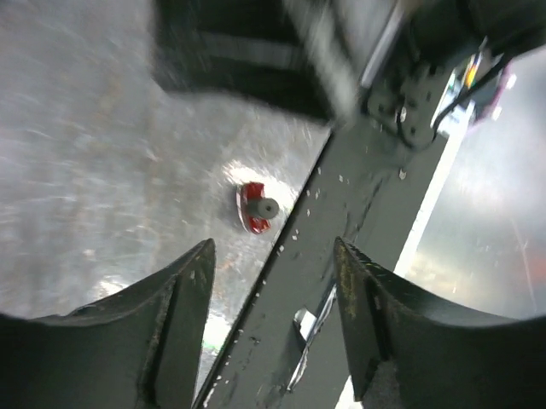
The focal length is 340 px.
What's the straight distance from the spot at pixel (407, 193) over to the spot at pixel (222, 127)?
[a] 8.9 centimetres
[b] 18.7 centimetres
b
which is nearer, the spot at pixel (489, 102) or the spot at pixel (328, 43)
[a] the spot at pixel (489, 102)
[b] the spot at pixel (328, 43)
b
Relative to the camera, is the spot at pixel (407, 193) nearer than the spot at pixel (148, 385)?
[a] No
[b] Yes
a
